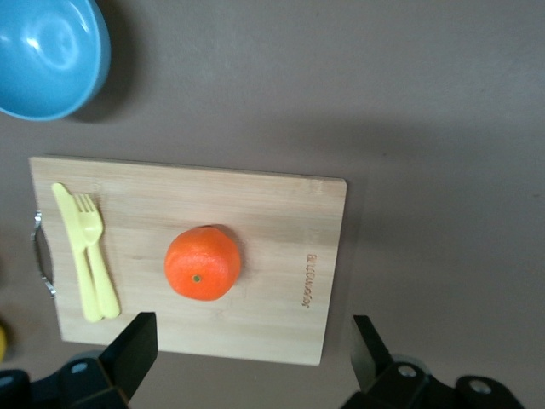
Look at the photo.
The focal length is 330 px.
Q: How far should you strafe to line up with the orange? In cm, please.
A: left by 5.8
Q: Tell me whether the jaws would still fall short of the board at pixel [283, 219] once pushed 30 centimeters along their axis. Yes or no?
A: no
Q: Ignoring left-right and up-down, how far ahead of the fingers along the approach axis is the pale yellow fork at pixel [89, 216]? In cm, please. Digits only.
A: 19.4
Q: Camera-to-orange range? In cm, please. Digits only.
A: 31.1
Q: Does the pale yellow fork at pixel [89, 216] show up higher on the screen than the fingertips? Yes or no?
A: yes
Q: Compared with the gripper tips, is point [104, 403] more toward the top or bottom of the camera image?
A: bottom
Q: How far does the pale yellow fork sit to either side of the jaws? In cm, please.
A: left by 19.1
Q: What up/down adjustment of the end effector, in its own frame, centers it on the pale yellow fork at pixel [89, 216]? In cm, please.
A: up by 3.6
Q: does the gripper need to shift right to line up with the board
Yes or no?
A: yes
